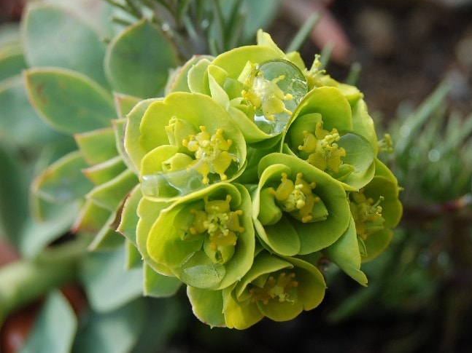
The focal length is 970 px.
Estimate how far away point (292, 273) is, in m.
0.11
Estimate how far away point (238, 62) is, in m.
0.11
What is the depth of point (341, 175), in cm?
10.9
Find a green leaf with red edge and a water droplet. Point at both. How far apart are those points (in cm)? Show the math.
Green leaf with red edge: pixel (68, 100), depth ≈ 14.7 cm
Water droplet: pixel (276, 93), depth ≈ 10.7 cm
Difference in the image plane ≈ 3.2 cm
Depth difference = 14.7 − 10.7 = 4.0 cm
Distance = √(difference in the image plane² + depth difference²) = √(3.2² + 4.0²) = 5.1 cm
